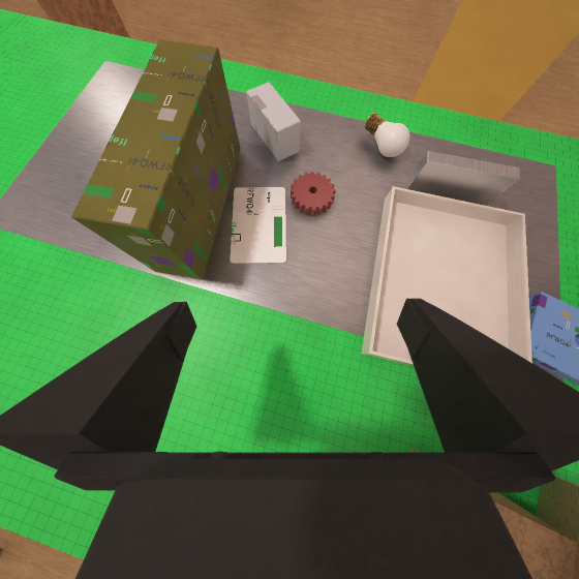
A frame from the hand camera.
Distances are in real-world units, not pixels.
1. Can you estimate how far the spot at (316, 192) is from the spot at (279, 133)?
6.6 centimetres.
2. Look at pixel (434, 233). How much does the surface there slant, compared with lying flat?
0°.
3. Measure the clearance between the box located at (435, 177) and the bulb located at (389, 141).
3.1 centimetres.
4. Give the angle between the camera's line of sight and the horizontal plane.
74°.
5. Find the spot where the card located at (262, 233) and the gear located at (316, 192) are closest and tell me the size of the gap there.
0.5 centimetres.
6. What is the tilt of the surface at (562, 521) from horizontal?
57°.
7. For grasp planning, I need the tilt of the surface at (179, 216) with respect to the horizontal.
90°.
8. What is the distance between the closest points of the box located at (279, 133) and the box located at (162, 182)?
2.8 centimetres.
